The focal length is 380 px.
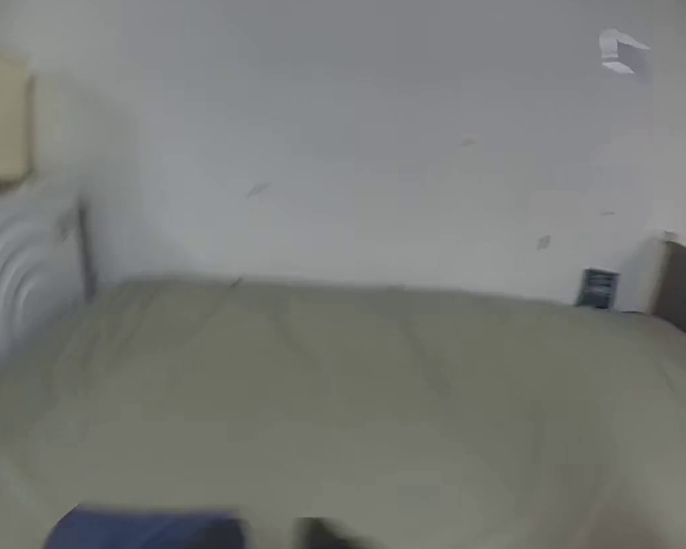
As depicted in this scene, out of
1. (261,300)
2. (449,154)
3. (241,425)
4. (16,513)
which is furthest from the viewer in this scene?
(449,154)

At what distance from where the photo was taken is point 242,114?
108.5cm

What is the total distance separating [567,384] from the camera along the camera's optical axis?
0.659m

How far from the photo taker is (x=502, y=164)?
1158 millimetres

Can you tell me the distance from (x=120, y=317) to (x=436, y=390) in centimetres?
74.1

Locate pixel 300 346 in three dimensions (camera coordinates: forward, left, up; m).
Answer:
(0.726, 0.083, -0.139)

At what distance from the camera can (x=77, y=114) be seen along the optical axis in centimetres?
103.0

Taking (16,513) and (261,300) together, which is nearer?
(16,513)

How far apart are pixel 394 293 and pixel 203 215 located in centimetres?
64.2

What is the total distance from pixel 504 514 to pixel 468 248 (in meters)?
0.961

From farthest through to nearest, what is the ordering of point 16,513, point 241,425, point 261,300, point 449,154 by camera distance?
1. point 449,154
2. point 261,300
3. point 241,425
4. point 16,513

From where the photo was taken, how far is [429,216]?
3.911ft

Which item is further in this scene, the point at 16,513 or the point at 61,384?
the point at 61,384

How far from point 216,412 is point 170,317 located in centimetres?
41.4

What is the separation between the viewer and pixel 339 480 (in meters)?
0.399

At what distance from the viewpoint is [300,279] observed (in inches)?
47.98

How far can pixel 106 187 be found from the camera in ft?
3.637

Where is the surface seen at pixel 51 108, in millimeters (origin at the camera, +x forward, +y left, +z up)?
(1010, 971, 665)

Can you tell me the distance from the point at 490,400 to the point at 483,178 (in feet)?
2.634

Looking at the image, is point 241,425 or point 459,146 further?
point 459,146

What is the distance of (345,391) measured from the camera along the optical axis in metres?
0.585

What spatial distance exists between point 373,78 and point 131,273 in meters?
1.022

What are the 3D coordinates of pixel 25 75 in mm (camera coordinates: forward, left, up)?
(938, 1063, 816)
